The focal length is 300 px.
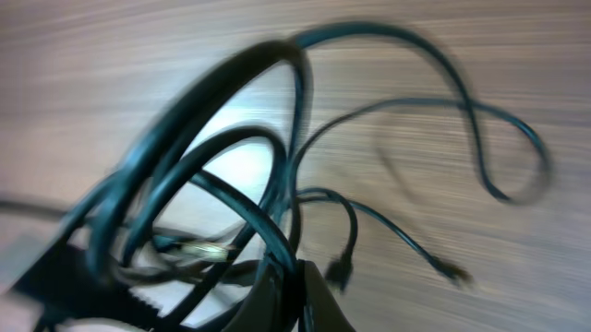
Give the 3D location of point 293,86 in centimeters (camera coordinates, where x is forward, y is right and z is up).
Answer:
(32.8, 0.1, 8.7)

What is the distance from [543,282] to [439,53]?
0.696 ft

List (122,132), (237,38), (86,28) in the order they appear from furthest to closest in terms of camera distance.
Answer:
1. (86,28)
2. (122,132)
3. (237,38)

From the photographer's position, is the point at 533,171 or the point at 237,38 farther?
the point at 237,38

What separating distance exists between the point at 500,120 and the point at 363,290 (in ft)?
0.64

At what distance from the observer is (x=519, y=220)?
0.24m

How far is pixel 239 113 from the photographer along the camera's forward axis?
34.8 cm

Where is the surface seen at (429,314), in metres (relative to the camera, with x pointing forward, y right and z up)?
(0.261, 0.121, -0.132)

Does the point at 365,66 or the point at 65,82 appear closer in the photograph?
the point at 365,66

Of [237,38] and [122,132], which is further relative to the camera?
[122,132]

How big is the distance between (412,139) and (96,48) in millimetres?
465

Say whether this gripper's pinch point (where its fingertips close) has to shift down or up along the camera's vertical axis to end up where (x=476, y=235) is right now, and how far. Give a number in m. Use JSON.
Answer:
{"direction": "down", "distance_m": 0.026}

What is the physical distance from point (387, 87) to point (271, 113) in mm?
125

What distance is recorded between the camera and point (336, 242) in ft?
0.97

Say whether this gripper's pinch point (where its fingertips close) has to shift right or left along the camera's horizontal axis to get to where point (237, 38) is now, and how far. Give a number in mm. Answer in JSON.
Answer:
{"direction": "left", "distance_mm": 65}

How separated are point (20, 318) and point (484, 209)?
634 mm

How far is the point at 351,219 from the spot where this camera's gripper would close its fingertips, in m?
0.21

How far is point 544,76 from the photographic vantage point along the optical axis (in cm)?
24.9

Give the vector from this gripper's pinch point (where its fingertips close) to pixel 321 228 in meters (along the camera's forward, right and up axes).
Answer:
(0.207, 0.030, -0.029)

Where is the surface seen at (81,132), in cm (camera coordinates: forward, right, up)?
(43.9, -31.2, 4.9)

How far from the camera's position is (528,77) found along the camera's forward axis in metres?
0.25

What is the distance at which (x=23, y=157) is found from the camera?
0.48m

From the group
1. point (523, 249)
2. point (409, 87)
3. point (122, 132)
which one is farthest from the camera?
point (122, 132)

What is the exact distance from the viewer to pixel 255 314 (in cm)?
6.1

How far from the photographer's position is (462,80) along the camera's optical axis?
0.886ft

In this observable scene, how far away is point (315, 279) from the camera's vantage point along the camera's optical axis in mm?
77

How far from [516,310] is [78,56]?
0.63 metres
